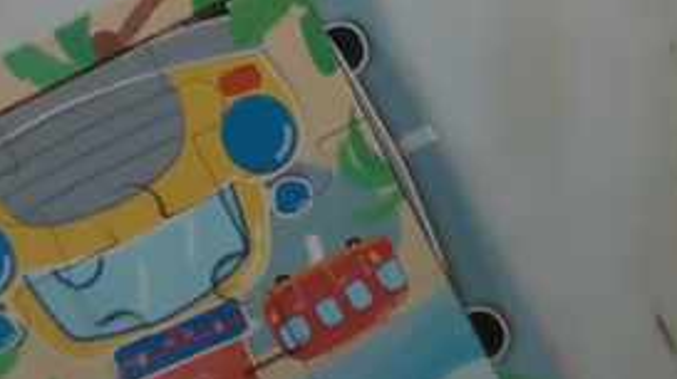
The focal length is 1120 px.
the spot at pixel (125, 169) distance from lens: 26.2 cm
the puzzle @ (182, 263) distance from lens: 26.5 cm
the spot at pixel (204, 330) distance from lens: 26.7 cm
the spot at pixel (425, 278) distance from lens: 27.3 cm
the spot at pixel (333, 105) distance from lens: 26.7 cm
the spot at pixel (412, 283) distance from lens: 27.2 cm
